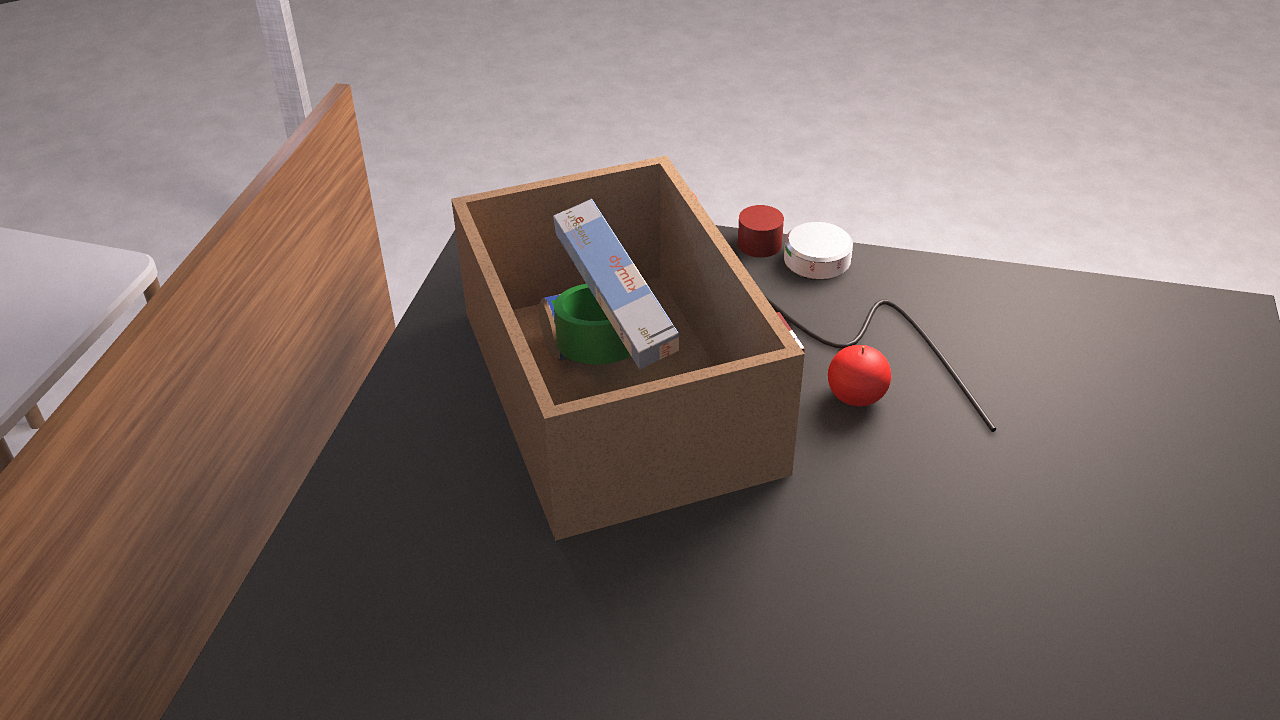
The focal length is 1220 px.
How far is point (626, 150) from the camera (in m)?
3.051
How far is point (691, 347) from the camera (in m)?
1.437
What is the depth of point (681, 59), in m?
3.405
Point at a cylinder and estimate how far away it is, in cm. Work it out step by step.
Pixel: (760, 231)
Endpoints: (761, 205), (761, 257)
Apparent span = 257 − 205 = 52 px
True span ≈ 6.8 cm
Depth = focal length × true span / apparent span = 1220 × 6.8 / 52 = 159.5 cm
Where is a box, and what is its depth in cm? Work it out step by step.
Pixel: (616, 284)
Endpoints: (594, 296), (636, 270)
Apparent span = √((636 − 594)² + (296 − 270)²) = 49 px
True span ≈ 5.3 cm
Depth = focal length × true span / apparent span = 1220 × 5.3 / 49 = 132.0 cm
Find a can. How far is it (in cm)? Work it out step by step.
Pixel: (818, 250)
Endpoints: (784, 251), (851, 251)
Apparent span = 851 − 784 = 67 px
True span ≈ 8.3 cm
Depth = focal length × true span / apparent span = 1220 × 8.3 / 67 = 151.1 cm
